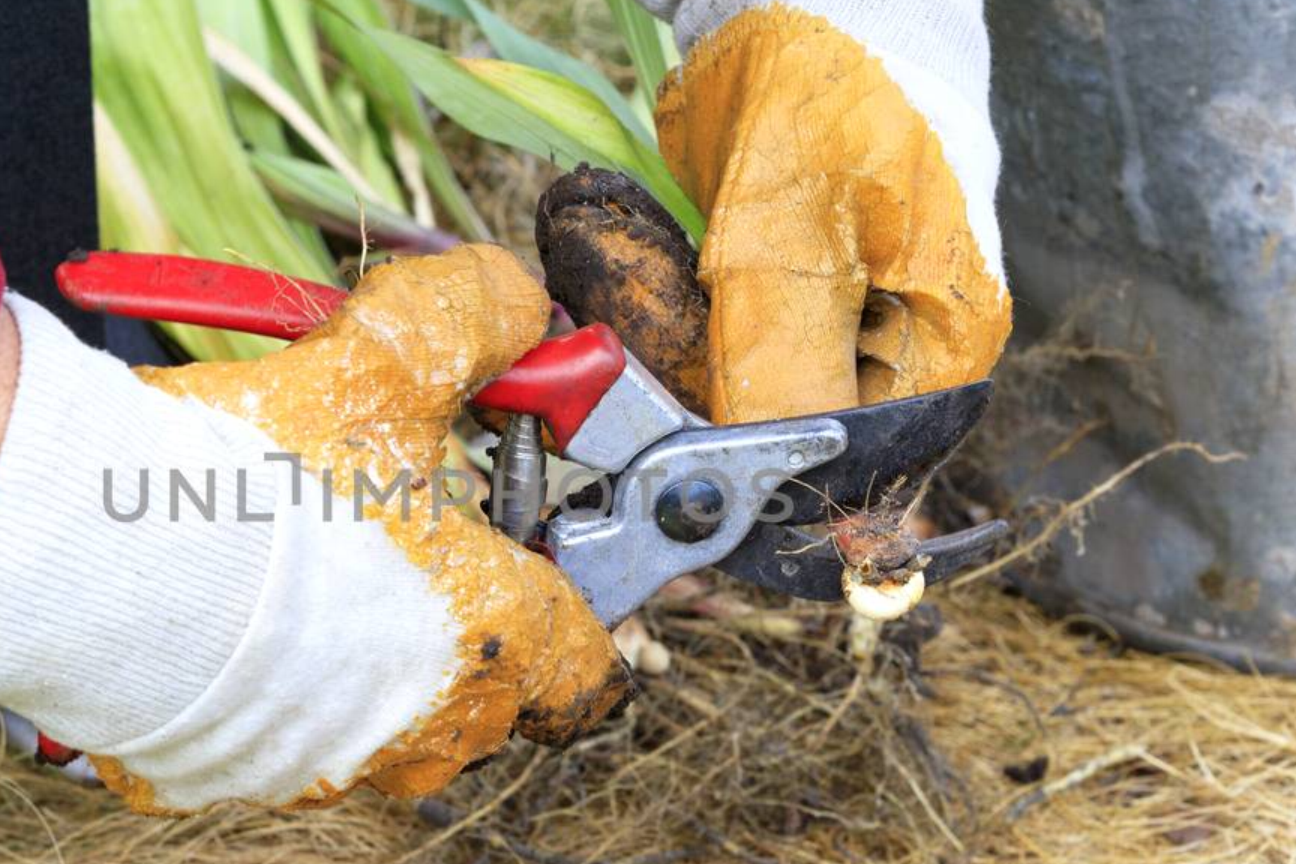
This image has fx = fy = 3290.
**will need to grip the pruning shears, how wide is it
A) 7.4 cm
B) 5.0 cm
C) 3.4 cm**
B

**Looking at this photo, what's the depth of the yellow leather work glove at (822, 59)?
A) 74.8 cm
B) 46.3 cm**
A

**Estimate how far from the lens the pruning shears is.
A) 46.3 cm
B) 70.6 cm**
B

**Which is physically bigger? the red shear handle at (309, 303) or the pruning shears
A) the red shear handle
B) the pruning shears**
B

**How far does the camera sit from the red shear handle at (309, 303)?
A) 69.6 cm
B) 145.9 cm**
A

